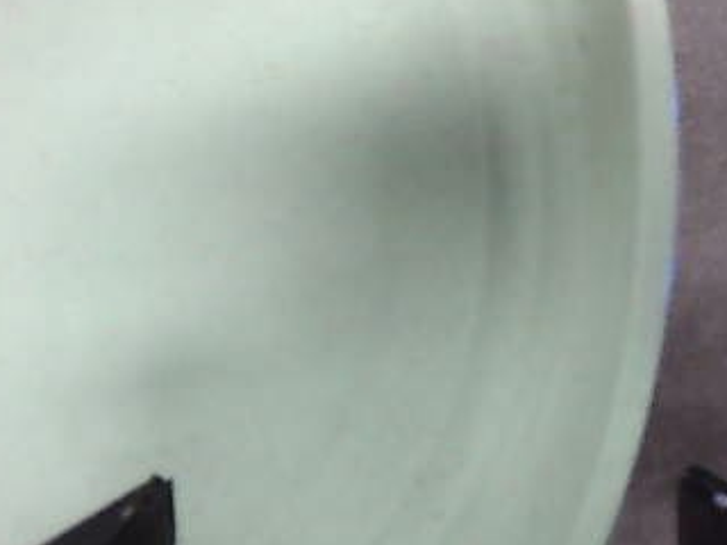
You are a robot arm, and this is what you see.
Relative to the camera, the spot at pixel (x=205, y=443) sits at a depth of 19.1 centimeters.
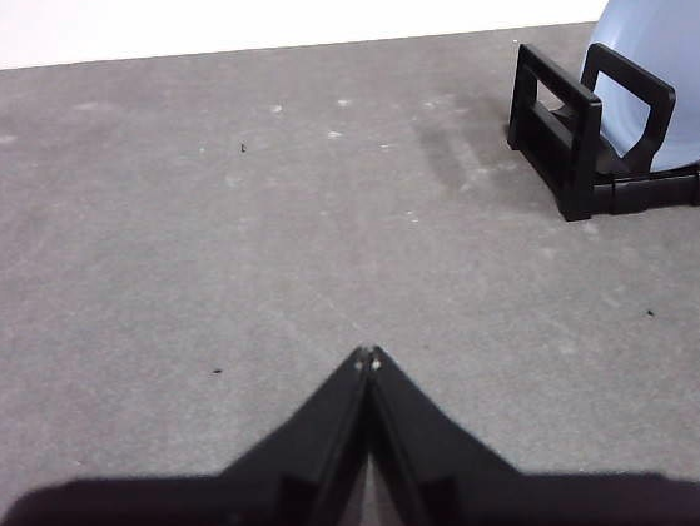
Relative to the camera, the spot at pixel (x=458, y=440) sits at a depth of 8.8 centimeters.
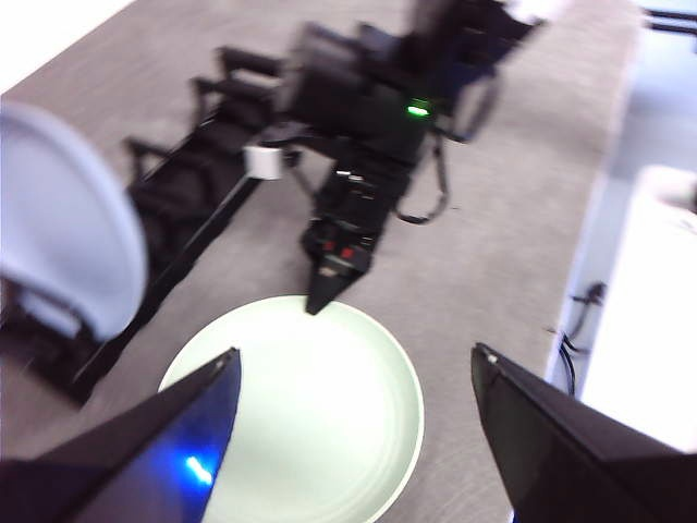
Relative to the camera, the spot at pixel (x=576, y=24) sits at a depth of 71.2 centimeters.
